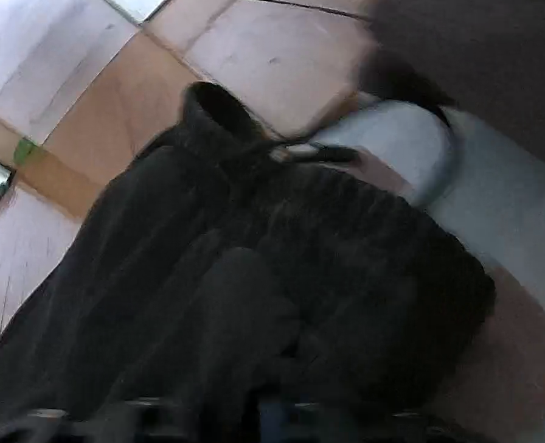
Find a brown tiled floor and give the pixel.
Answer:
(263, 35)

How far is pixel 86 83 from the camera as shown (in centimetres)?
118.0

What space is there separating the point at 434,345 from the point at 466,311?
0.059 ft

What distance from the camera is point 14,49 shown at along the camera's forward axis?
105.9 centimetres

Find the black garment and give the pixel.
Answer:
[232,246]

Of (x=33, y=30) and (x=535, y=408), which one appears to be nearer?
(x=535, y=408)

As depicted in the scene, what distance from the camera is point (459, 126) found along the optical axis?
247 millimetres

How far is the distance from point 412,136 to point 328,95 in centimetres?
14.0

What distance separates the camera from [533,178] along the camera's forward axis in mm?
195

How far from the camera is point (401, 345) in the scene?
13.9cm

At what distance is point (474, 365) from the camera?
0.165 m

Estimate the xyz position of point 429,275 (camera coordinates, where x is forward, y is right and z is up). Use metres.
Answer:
(0.148, 0.054, -0.017)

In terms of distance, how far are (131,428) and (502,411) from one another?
5.50 inches

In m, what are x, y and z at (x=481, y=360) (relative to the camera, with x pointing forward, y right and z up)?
(0.164, 0.086, -0.053)

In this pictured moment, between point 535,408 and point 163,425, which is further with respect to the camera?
point 535,408

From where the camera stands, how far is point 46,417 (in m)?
0.077

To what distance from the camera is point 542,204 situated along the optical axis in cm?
18.4

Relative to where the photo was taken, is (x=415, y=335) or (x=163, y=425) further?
(x=415, y=335)

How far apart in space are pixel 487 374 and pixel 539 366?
22 millimetres
